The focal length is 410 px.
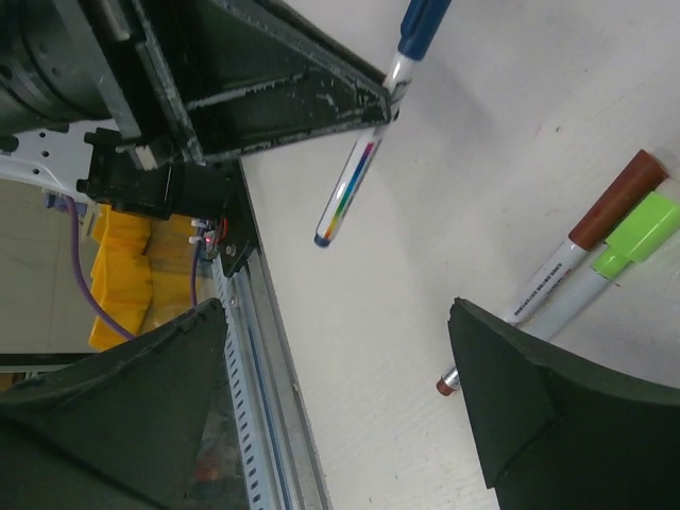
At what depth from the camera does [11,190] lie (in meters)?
2.515

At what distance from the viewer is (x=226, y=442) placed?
16.80 inches

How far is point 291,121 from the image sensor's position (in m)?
0.167

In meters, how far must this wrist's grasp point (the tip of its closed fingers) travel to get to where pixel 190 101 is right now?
0.097

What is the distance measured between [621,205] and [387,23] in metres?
0.225

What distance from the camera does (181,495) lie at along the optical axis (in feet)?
0.357

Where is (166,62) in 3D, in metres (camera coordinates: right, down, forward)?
(-0.064, -0.071, 0.149)

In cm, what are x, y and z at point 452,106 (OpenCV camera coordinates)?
(6.6, -9.0, 24.5)

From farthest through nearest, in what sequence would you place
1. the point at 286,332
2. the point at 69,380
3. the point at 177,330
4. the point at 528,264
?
the point at 286,332
the point at 528,264
the point at 177,330
the point at 69,380

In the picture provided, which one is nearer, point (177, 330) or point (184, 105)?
point (177, 330)

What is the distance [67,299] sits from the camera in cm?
248.1

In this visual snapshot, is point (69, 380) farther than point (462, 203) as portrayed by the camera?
No

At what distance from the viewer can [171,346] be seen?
102 millimetres

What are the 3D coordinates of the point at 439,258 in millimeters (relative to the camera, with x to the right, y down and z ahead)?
(56, 0, 237)

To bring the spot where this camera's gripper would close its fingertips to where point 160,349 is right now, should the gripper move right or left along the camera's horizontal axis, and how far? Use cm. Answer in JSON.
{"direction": "left", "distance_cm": 4.1}

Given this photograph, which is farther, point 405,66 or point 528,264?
point 528,264

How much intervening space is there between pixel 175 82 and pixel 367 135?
0.250 feet

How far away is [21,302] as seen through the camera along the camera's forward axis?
7.592ft

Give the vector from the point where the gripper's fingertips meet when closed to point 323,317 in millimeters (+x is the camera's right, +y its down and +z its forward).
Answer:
(-12, 28, 168)

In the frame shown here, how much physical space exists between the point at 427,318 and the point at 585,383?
16.4 cm

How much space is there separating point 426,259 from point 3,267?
2.868m

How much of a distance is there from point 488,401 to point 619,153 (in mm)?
126

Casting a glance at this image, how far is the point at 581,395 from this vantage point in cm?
6.9

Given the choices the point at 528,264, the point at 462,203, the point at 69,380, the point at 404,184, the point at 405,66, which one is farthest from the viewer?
the point at 404,184

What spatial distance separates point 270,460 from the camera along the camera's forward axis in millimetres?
352

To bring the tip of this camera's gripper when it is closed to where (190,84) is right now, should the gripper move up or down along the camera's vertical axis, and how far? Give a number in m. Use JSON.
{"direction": "up", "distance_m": 0.085}

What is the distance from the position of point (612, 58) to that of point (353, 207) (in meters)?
0.176
